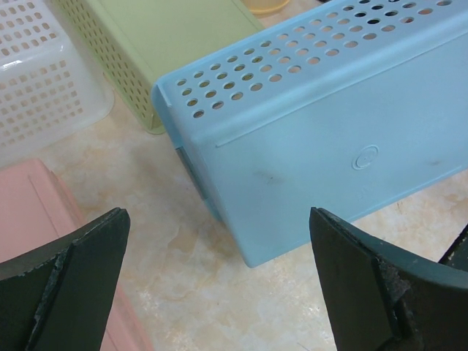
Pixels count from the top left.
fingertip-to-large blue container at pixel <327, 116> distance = 12.3 cm
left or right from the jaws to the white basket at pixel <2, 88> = left
